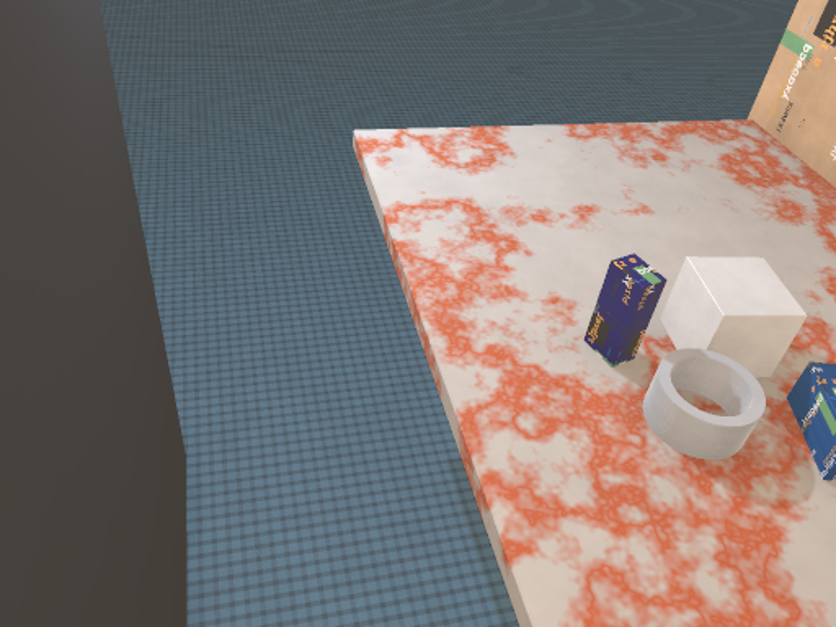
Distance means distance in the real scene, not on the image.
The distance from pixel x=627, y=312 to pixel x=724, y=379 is 11.5 centimetres.
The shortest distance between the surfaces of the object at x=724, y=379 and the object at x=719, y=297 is 0.7 centimetres.
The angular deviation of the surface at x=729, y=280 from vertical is 90 degrees.
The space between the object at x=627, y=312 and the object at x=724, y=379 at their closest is 3.8 centimetres.
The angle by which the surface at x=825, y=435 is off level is 90 degrees.
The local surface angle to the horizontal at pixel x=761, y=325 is 90 degrees.
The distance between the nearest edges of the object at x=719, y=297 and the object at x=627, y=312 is 5.3 centimetres.
